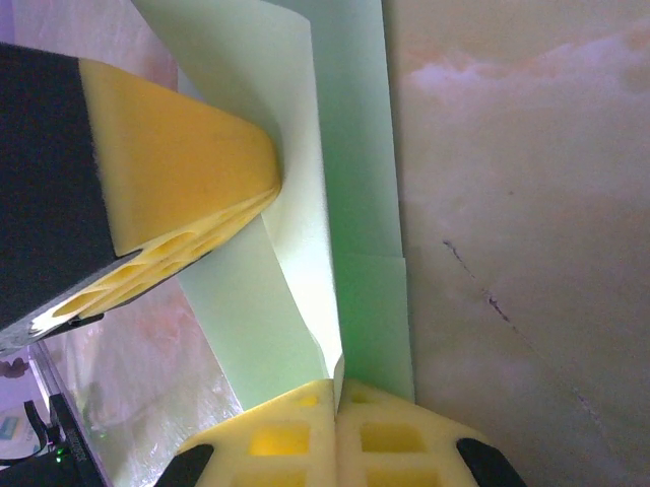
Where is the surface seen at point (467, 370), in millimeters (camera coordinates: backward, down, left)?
(-73, 24, -26)

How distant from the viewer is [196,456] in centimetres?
6.1

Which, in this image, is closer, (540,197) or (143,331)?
(540,197)

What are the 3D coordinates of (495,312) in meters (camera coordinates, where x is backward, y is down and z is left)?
(-0.069, 0.012, -0.029)

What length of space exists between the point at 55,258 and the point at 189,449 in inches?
1.55

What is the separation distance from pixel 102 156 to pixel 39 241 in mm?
18

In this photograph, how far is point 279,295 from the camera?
0.11 meters

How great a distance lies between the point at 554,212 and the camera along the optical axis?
61 millimetres

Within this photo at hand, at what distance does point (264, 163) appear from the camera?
0.09 m

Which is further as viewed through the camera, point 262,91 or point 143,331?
point 143,331

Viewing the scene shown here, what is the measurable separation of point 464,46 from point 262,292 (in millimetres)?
78

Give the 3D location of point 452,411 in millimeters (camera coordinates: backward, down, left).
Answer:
(-76, 33, -24)

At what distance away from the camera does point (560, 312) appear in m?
0.06

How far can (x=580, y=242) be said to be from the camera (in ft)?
0.19

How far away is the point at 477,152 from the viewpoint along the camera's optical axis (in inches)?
2.69

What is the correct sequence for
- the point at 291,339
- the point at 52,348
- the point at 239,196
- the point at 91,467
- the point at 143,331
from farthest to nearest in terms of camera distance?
the point at 52,348, the point at 91,467, the point at 143,331, the point at 291,339, the point at 239,196

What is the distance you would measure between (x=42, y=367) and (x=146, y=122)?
22.22 inches

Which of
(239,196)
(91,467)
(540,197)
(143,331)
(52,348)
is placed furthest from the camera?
(52,348)

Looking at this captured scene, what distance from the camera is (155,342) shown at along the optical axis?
0.627ft

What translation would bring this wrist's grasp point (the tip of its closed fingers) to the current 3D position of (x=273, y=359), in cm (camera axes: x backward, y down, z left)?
(-2.0, -0.3, 1.7)

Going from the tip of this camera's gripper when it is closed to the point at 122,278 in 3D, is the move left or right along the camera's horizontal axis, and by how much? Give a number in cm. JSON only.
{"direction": "left", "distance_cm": 4.7}

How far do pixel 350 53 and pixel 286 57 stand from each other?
0.01 m

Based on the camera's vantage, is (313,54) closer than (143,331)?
Yes

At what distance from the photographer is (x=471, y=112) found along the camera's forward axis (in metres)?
0.07

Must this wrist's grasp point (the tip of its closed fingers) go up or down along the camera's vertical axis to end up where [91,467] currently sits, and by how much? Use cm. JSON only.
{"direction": "down", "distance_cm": 14.7}

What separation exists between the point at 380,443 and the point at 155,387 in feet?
0.53

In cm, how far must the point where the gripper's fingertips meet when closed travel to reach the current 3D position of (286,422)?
2.4
